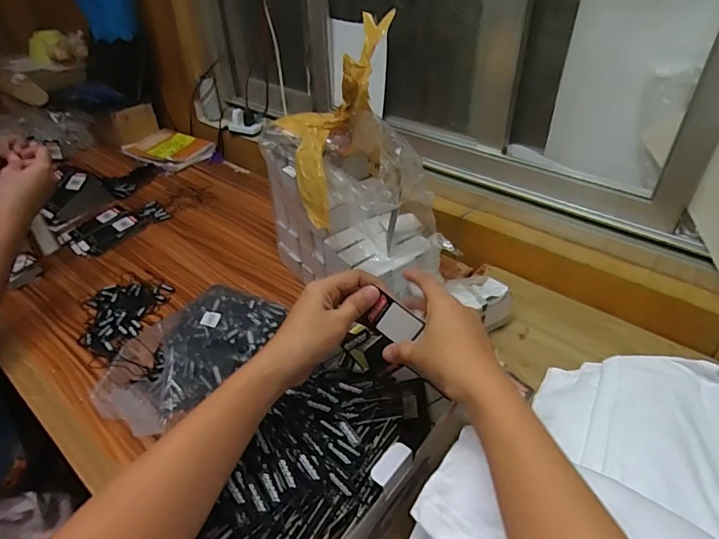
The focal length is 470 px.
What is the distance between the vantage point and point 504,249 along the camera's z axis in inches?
32.01

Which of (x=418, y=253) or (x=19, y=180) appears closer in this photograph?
(x=418, y=253)

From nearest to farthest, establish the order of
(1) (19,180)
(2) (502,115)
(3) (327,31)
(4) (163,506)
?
1. (4) (163,506)
2. (1) (19,180)
3. (2) (502,115)
4. (3) (327,31)

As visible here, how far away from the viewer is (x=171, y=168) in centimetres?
113.9

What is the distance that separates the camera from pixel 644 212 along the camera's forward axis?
679 millimetres

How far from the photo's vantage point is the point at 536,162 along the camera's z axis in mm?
777

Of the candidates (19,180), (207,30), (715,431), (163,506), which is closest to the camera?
(163,506)

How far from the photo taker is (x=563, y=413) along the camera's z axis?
0.370 meters

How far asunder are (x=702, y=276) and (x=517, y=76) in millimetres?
392

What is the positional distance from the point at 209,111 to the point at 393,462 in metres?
1.053

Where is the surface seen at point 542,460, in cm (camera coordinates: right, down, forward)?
(9.9, 10.3, 25.3)

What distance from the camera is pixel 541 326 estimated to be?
0.693 metres

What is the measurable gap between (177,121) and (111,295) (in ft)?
2.174

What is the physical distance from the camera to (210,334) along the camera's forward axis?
61.8 centimetres

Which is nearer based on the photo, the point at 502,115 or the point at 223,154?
the point at 502,115

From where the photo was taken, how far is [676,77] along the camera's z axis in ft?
2.006

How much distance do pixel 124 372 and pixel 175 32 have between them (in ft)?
2.861

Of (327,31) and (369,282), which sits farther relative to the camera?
(327,31)

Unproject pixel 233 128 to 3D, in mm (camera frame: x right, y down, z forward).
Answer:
(-304, -341, 1136)

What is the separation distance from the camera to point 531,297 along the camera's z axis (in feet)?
2.399

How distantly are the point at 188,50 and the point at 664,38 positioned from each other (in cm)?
98.5

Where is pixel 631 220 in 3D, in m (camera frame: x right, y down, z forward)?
(0.402, -0.073, 0.695)

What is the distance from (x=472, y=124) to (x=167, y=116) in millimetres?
851
